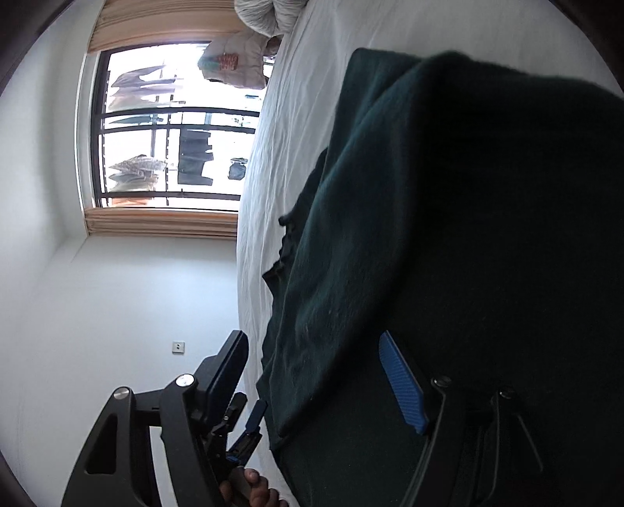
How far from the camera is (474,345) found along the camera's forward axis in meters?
0.087

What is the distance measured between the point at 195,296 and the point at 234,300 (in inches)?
14.18

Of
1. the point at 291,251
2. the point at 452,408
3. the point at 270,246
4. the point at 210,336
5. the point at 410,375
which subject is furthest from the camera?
the point at 210,336

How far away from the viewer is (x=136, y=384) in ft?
3.772

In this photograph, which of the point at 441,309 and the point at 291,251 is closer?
the point at 441,309

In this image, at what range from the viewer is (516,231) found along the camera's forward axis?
72 millimetres

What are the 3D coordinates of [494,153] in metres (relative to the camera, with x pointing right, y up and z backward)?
(0.085, 0.055, -0.077)

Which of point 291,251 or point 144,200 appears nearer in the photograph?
point 291,251

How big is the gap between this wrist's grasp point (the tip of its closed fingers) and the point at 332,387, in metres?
0.099

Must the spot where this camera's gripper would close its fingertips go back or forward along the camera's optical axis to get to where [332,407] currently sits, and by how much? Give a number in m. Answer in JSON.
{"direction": "forward", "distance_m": 0.070}

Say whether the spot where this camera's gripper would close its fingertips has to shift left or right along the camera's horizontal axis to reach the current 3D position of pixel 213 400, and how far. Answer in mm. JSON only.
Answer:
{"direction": "left", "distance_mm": 37}

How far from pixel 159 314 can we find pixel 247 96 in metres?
2.339

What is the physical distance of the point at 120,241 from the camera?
2106mm

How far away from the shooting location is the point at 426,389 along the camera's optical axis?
7.3 centimetres

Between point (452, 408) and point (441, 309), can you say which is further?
point (441, 309)

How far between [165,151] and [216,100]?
0.870 metres

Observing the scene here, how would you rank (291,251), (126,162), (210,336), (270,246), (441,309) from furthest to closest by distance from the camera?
(126,162)
(210,336)
(270,246)
(291,251)
(441,309)

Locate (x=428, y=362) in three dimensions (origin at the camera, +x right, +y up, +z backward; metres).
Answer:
(0.061, -0.048, -0.110)

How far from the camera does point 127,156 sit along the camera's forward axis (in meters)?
2.052

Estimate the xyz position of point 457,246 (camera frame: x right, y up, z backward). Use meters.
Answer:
(0.071, 0.012, -0.102)

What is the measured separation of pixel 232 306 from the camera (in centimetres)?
195.7

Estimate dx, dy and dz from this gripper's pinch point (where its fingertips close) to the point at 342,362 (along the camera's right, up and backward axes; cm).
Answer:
(2.3, -3.6, -5.2)

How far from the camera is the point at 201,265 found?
222.8cm

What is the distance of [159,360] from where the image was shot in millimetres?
1354

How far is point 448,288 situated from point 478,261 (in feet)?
0.071

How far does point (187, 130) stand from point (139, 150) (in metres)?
0.700

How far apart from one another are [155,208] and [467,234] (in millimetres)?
2962
